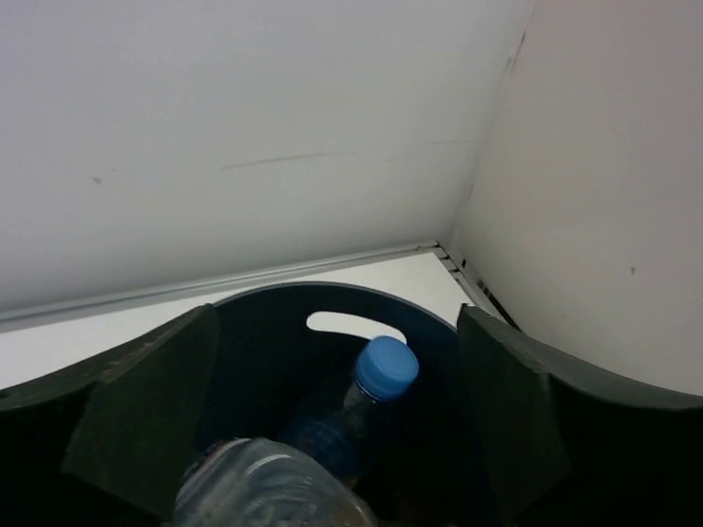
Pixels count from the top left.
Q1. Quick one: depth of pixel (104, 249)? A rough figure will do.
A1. Roughly 51 centimetres

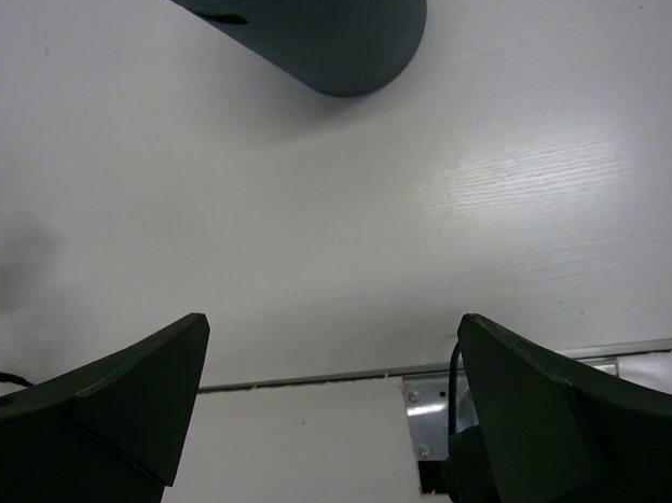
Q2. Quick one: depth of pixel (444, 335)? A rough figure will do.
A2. Roughly 44 centimetres

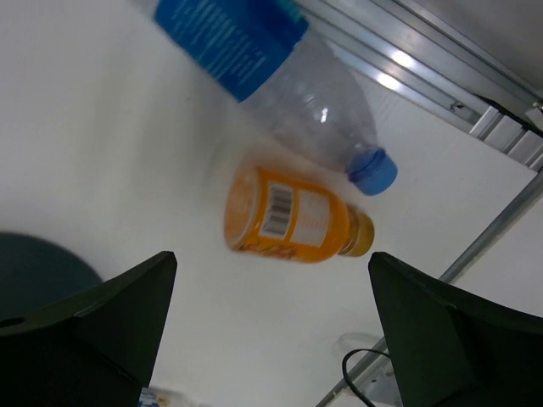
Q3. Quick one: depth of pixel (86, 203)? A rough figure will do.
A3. Roughly 28 centimetres

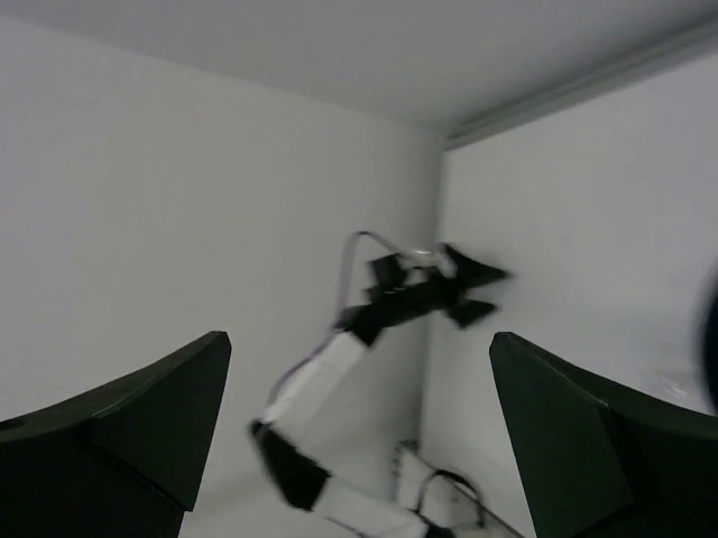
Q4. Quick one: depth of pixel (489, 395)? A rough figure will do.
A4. Roughly 82 centimetres

